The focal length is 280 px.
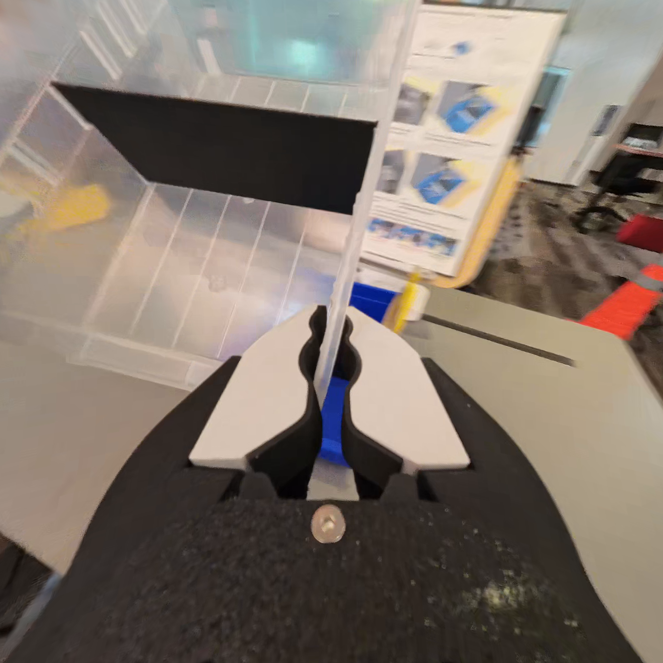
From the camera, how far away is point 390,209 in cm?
52.3

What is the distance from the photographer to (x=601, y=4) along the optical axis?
399.4cm

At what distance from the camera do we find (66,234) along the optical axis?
19.6 cm

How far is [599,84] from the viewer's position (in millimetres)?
4403

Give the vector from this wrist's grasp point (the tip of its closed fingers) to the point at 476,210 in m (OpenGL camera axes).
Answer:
(0.250, 0.198, -0.338)

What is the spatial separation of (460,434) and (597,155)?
702.1cm

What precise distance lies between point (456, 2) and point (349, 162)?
1.947 feet

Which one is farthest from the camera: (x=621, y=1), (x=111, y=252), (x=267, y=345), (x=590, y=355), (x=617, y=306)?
(x=621, y=1)

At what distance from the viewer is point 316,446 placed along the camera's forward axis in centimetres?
7.9

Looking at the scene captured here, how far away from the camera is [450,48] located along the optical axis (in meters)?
0.477

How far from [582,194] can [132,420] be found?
6.843 meters

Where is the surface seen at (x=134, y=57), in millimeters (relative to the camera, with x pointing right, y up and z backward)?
(-155, 215, -219)

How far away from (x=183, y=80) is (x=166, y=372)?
0.256m

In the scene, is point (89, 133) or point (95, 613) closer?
point (95, 613)

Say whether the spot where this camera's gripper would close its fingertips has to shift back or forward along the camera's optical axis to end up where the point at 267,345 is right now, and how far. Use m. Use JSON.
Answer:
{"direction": "back", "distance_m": 0.044}

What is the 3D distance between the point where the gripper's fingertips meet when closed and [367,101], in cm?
21.0

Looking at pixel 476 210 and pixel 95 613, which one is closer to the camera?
pixel 95 613

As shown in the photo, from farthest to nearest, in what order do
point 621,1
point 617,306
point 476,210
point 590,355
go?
1. point 621,1
2. point 617,306
3. point 590,355
4. point 476,210

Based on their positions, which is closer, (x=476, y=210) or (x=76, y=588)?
(x=76, y=588)

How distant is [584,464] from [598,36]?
6.979 meters

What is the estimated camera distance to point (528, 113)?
4.395 feet

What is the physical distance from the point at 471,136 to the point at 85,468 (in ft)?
2.416

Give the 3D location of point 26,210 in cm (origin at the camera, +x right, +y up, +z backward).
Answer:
(-19.5, 7.7, -17.8)

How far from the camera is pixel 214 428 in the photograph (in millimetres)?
70

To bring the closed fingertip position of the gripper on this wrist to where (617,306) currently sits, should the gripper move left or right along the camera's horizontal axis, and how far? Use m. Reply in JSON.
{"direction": "right", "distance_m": 1.580}

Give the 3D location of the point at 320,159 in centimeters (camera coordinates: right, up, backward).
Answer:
(-0.6, 10.4, -16.8)

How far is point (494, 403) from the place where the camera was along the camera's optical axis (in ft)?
1.521
